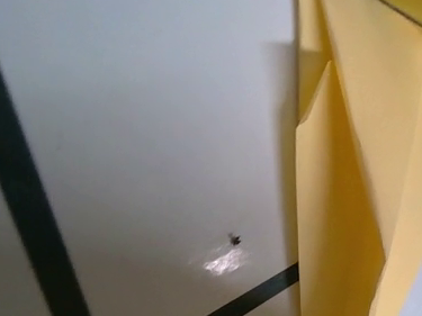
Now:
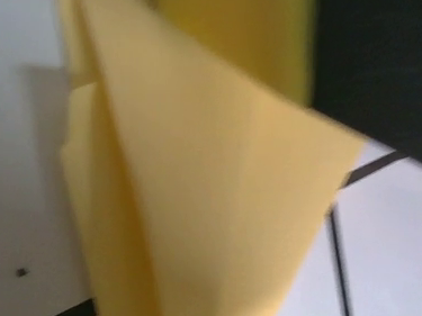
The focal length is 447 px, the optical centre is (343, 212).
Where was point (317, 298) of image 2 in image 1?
out of view
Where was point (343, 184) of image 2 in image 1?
out of view
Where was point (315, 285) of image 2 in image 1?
out of view
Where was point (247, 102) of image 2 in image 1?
[410, 93]
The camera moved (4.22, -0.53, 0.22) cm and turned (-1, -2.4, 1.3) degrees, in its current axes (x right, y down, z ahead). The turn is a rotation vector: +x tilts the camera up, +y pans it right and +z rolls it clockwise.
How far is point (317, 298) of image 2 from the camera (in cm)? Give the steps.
Match in image 1: out of view, so can't triangulate
Depth ≈ 13.5 cm
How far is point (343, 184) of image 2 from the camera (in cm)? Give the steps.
Match in image 1: out of view, so can't triangulate
Depth ≈ 13.4 cm
